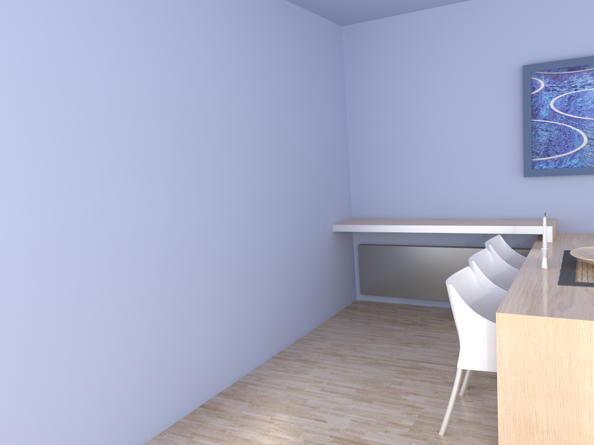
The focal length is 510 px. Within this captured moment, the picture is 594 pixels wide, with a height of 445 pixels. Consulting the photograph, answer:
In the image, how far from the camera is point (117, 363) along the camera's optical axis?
2.60 meters

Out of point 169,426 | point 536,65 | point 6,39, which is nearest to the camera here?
point 6,39

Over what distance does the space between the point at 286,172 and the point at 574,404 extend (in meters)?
2.52

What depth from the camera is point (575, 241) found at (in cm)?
382

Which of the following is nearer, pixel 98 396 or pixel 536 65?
pixel 98 396

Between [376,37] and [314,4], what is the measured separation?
85 cm

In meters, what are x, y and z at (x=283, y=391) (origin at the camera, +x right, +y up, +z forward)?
(-0.09, -1.08, 3.28)

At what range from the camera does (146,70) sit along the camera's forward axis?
2.76m

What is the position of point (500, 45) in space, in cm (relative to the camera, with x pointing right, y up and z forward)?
(169, 147, 427)

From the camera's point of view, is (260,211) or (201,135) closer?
(201,135)

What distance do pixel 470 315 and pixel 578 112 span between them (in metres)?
2.39

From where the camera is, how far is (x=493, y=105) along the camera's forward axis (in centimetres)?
436

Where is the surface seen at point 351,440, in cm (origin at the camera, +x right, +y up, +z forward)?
(28, -113, 266)

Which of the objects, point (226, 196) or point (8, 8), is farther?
point (226, 196)

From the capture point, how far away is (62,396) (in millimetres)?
2328

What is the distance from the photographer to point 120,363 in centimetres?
261

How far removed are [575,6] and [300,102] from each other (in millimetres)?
2245

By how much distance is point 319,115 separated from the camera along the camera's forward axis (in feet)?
14.8

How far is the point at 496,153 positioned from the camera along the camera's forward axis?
14.4 ft

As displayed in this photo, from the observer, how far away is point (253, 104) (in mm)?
3640

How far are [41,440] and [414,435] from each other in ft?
5.84

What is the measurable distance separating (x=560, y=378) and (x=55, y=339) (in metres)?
2.22

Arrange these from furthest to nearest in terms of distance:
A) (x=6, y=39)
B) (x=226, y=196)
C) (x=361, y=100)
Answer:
(x=361, y=100) → (x=226, y=196) → (x=6, y=39)
